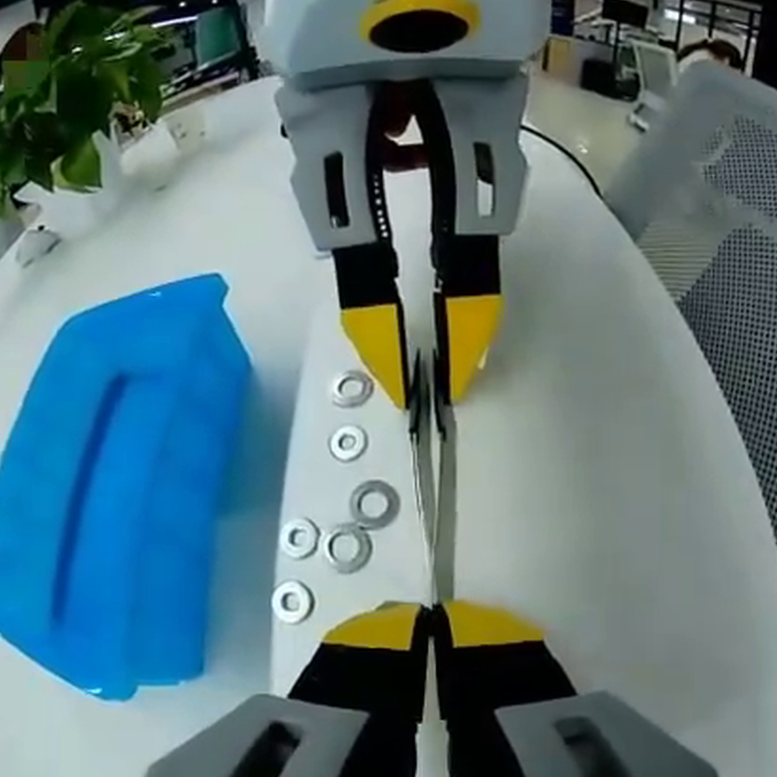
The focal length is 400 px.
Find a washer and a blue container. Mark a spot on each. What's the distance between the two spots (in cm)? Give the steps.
Washer: at (376, 487), depth: about 15.1 cm
Blue container: at (99, 558), depth: about 13.3 cm
Offset across the image: about 14.0 cm
Depth offset = 15.1 - 13.3 = 1.8 cm
Straight-line distance = sqrt(offset across the image^2 + depth offset^2) = sqrt(14.0^2 + 1.8^2) = 14.1 cm
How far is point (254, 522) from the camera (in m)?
0.15
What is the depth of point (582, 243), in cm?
23.1
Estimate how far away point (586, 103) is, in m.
2.78
